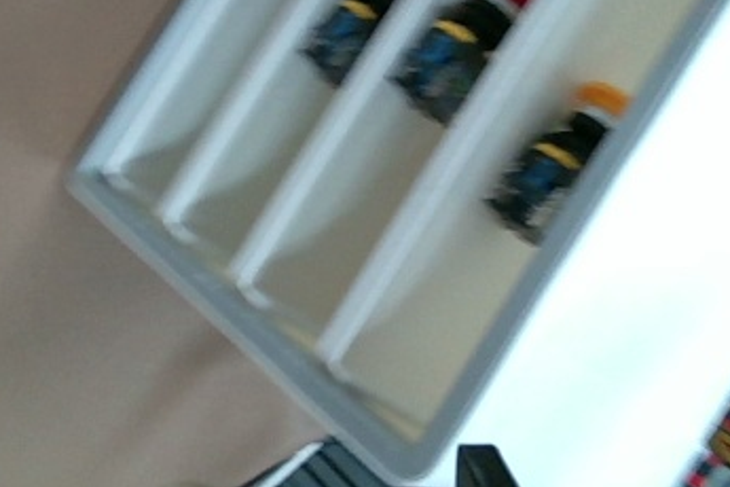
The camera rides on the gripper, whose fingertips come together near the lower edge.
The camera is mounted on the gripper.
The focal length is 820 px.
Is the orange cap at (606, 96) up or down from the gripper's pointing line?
Up.
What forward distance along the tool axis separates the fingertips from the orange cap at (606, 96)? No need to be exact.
0.22 metres.
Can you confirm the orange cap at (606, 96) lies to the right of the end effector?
Yes.
